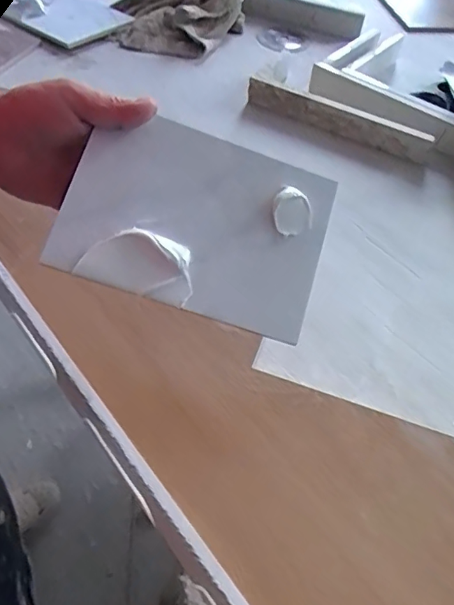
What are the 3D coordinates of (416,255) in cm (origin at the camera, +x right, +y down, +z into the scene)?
(24.5, -6.1, 63.4)

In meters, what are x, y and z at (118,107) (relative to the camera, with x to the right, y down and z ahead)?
(-0.076, -0.138, 0.349)

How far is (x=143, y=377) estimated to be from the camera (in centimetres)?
49.9

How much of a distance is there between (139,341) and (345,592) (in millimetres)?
286

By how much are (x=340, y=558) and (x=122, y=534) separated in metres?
0.983

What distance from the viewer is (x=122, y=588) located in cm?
119.9

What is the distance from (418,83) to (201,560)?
3.063 feet

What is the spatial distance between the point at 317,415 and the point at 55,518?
1.036m

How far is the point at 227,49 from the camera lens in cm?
95.8

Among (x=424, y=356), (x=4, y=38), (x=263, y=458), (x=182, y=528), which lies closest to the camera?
(x=182, y=528)

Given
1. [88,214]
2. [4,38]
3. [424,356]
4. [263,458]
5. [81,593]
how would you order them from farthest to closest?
[81,593]
[4,38]
[424,356]
[263,458]
[88,214]

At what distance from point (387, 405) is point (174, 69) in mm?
744

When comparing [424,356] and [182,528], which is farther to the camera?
[424,356]

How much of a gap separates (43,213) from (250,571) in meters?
0.455

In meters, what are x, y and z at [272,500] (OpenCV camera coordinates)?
(0.039, 0.167, 0.425)

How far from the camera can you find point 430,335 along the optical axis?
0.557 meters

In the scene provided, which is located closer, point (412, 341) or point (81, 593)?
point (412, 341)

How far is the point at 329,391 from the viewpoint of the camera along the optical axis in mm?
498

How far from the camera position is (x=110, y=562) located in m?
1.227

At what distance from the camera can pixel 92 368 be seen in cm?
50.9

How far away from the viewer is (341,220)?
0.667 metres

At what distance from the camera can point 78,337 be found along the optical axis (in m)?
0.522
